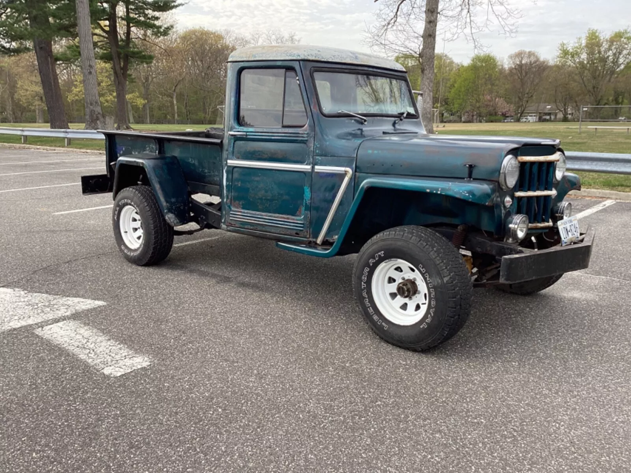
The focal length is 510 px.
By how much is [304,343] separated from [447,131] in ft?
114

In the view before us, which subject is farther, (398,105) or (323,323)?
(398,105)

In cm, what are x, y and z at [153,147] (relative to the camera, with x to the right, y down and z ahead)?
(-162, -89, 511)

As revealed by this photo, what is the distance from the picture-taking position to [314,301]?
418 cm

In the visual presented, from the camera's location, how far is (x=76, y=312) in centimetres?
382

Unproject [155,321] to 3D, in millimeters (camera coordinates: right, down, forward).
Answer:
(-1146, 610, 3686)

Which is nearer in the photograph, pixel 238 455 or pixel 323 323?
pixel 238 455

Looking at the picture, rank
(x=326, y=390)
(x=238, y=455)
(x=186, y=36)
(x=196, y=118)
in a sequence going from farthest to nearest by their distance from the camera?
(x=196, y=118)
(x=186, y=36)
(x=326, y=390)
(x=238, y=455)

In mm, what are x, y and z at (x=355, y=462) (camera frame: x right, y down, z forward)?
(175, 977, 2221)

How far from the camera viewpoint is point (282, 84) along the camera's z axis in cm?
401

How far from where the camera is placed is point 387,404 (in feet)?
8.75

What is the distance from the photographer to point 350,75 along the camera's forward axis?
4133 millimetres

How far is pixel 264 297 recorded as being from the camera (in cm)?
421

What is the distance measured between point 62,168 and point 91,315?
33.8ft

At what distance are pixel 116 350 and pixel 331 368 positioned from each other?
136cm

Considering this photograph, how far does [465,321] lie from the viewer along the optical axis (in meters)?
3.15

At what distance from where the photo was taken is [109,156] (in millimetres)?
5480

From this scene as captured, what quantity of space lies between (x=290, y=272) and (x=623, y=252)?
3629mm

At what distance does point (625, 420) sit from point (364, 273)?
1635 millimetres

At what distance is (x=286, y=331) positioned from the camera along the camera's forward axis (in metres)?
3.56

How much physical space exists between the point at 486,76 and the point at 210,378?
85.2 metres

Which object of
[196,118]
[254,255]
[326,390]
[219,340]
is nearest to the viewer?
[326,390]

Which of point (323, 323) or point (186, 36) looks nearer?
point (323, 323)
